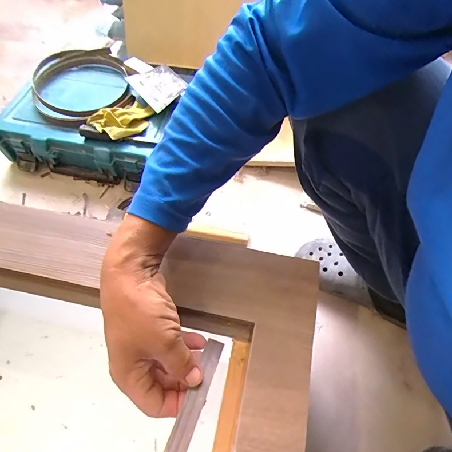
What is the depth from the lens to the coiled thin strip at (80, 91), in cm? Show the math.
Edge pixels: (31, 87), (129, 87)
True span parallel to the image plane ≈ 23.7 cm
Apparent span = 129 − 31 = 98 px
Focal length ≈ 320 px
Depth = focal length × true span / apparent span = 320 × 23.7 / 98 = 77.4 cm
